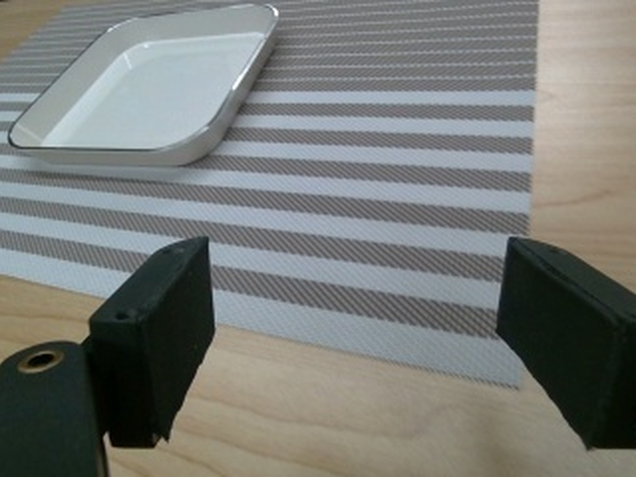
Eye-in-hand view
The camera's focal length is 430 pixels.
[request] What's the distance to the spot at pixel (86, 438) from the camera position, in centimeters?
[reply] Approximately 5.0 cm.
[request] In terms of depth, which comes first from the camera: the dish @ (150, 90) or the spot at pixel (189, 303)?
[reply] The spot at pixel (189, 303).
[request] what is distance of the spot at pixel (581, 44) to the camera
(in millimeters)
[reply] Approximately 225 mm.
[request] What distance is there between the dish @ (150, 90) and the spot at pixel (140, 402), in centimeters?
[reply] Approximately 28.0 cm.
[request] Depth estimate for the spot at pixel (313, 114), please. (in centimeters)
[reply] Approximately 24.2 cm.
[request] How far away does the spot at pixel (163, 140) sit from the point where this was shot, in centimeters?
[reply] Approximately 26.0 cm.
